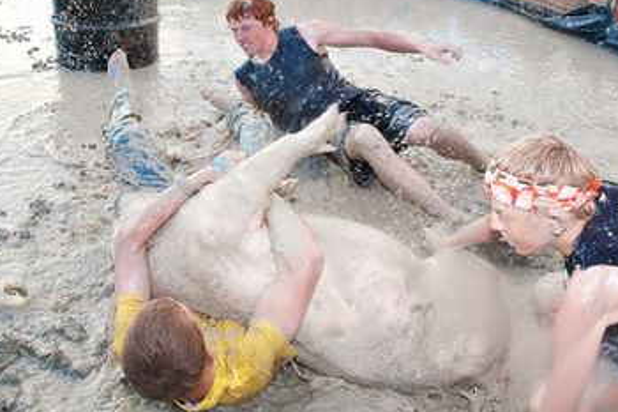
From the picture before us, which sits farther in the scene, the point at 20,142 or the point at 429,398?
the point at 20,142

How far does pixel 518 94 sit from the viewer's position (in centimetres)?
642

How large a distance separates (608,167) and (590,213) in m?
3.06

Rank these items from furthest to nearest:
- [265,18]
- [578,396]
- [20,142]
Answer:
[20,142]
[265,18]
[578,396]

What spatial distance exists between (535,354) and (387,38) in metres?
1.95

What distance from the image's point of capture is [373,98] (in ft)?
14.7

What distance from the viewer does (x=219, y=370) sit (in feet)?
8.99

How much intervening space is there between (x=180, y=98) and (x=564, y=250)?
404cm

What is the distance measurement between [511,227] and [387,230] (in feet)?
6.04

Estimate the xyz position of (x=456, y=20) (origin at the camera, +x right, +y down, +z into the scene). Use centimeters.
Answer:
(166, -209, 861)

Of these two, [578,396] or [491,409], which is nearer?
[578,396]

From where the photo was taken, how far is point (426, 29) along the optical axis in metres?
8.16

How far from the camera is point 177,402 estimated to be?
2.81m

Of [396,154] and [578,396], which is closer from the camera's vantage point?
[578,396]

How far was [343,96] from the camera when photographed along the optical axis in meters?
4.43

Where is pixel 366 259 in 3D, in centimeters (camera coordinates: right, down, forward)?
(21, 20, 293)

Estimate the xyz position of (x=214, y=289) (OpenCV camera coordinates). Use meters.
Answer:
(-0.35, 0.31, 2.91)

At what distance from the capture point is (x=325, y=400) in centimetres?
307

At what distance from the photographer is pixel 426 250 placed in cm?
399

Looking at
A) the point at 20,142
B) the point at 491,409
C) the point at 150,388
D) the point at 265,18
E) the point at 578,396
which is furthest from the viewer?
the point at 20,142

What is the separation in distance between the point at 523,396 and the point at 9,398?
6.47 ft

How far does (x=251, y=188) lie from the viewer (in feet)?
9.90

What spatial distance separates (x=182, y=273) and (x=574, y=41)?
21.4 feet
